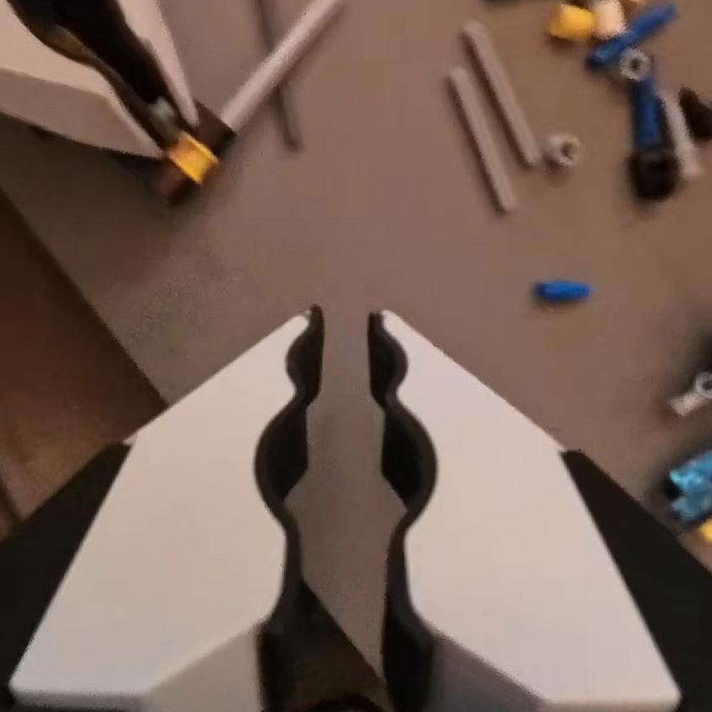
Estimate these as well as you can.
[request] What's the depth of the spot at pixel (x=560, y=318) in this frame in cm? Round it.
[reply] About 21 cm.
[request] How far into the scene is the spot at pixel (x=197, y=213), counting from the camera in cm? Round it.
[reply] About 19 cm.
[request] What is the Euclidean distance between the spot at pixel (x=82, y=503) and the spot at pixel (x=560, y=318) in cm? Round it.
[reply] About 16 cm.
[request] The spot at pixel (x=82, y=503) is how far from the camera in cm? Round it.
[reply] About 8 cm.
